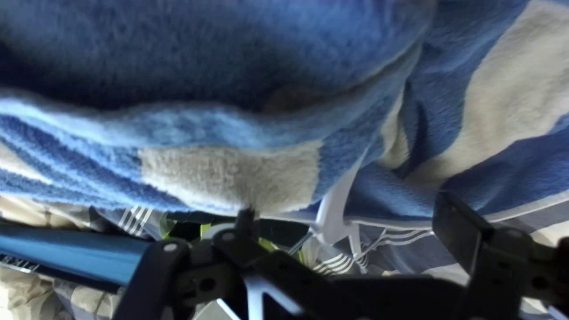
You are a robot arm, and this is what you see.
Estimate how far from the lens the spot at <241, 223> is. Measure in millimetres.
127mm
Estimate how far from the lens the spot at <471, 298> is. Measure in millimetres.
77mm
Estimate how far from the lens the spot at <51, 234> is. Measure in millimetres.
547mm
Estimate how far from the lens the spot at <44, 279> is. Measure in millimetres.
728mm
Estimate how far from the lens the spot at <545, 273> is. Measure in millimetres.
112mm
Estimate how far from the lens the spot at <43, 293> is. Measure in millimetres.
727mm
